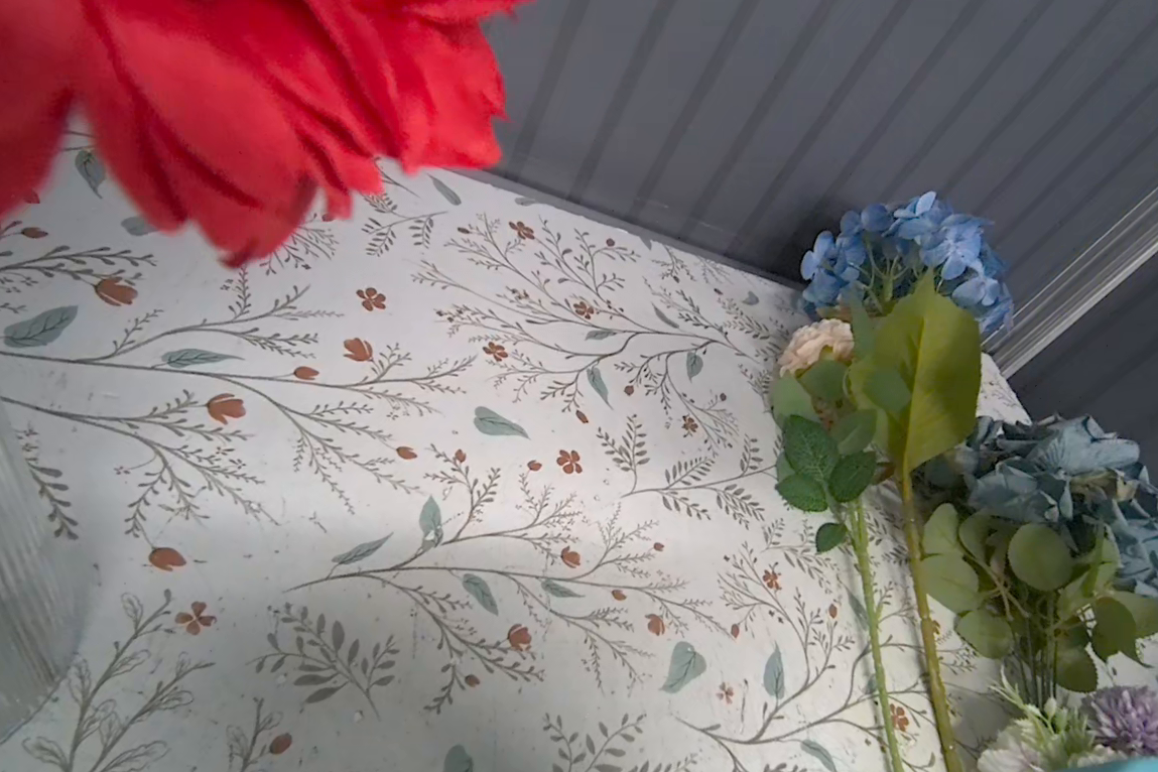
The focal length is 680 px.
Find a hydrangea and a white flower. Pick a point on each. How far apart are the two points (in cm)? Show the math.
Hydrangea: pixel (1062, 476), depth ~ 49.2 cm
White flower: pixel (820, 341), depth ~ 53.4 cm
Difference in the image plane ~ 19.2 cm
Depth difference = 53.4 - 49.2 = 4.2 cm
Distance = sqrt(difference in the image plane**2 + depth difference**2) = sqrt(19.2**2 + 4.2**2) = 19.7 cm
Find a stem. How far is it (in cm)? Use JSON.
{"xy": [854, 509], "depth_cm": 48.2}
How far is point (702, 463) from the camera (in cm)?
45.2
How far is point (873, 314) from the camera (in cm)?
55.1
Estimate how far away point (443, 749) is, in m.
0.274
